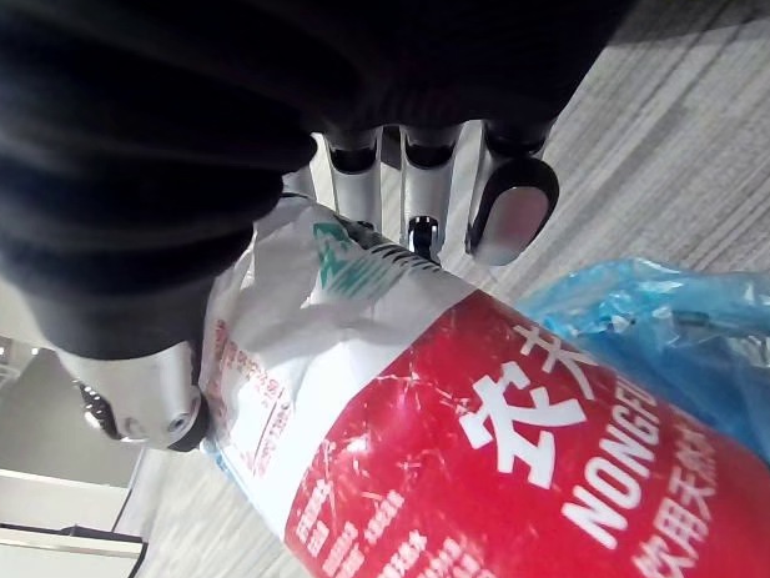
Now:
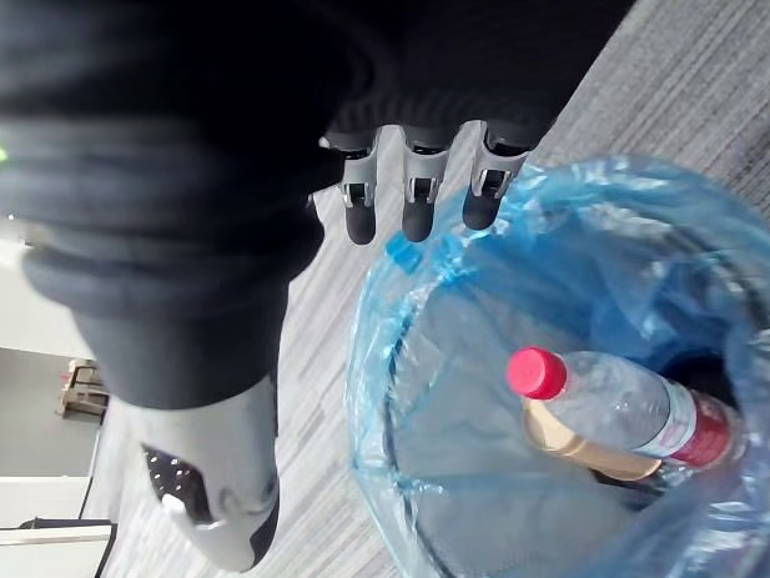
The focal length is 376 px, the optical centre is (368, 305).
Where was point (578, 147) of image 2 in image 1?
[677, 227]
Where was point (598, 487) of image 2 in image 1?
out of view
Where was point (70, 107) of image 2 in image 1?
on the gripper
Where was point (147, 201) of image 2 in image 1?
on the gripper
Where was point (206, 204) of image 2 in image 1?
on the gripper
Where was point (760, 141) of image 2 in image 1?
out of view
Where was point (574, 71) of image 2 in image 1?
on the gripper
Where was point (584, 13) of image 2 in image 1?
on the gripper
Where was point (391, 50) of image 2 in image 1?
on the gripper
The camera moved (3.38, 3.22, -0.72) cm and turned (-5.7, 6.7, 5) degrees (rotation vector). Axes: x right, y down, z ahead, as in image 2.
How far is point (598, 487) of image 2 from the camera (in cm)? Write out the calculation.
Same point in image 1: out of view, so can't triangulate
Depth by eye ≈ 30.1 cm
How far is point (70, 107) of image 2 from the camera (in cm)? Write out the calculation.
Same point in image 1: it moves with the camera, so can't triangulate
Depth by eye ≈ 3.6 cm
